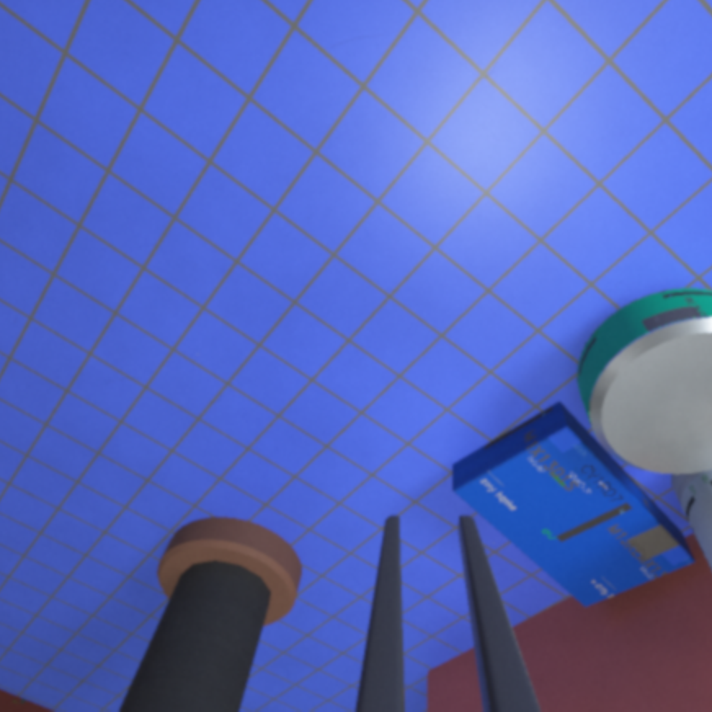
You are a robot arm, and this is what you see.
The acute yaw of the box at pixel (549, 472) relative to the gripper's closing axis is 47°.
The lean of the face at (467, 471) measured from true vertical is 1°.
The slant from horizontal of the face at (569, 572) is 0°.
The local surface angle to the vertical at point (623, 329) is 0°.
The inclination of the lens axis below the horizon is 55°.
